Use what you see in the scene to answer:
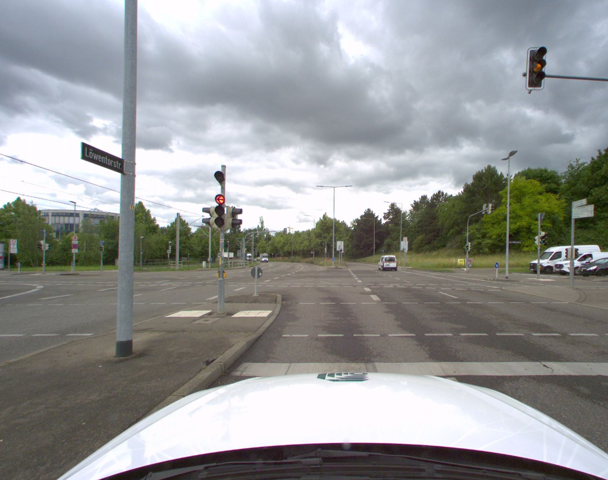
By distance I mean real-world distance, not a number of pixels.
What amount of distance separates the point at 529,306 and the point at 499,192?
45.3m

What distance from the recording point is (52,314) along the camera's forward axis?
934cm

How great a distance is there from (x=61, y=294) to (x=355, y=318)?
14364mm

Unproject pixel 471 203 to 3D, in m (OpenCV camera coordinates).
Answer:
(29.32, -6.25, 51.26)

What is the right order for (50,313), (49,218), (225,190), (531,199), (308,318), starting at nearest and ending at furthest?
1. (308,318)
2. (225,190)
3. (50,313)
4. (531,199)
5. (49,218)

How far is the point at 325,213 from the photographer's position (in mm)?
64000

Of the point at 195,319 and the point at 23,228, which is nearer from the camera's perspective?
the point at 195,319

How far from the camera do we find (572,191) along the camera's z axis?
4882cm

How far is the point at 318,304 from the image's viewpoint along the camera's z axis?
9.83 meters

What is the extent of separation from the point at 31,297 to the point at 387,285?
15.6 metres

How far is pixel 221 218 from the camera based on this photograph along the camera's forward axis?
8222 mm

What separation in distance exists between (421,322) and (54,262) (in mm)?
69738

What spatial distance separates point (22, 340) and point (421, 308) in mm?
8918

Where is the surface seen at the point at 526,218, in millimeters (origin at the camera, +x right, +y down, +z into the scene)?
(32149, -3002, 41389)

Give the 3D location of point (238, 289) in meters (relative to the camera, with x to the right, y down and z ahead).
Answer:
(-3.01, 2.34, 15.00)

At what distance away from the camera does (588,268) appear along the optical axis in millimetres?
20289

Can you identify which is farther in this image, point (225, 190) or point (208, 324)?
point (225, 190)

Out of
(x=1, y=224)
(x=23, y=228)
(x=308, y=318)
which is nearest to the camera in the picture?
(x=308, y=318)

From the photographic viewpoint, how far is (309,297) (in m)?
11.5

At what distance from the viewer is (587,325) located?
5927 millimetres

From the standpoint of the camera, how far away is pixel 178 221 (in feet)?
242

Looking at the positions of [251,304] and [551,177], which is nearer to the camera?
[251,304]

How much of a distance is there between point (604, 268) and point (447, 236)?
144 ft
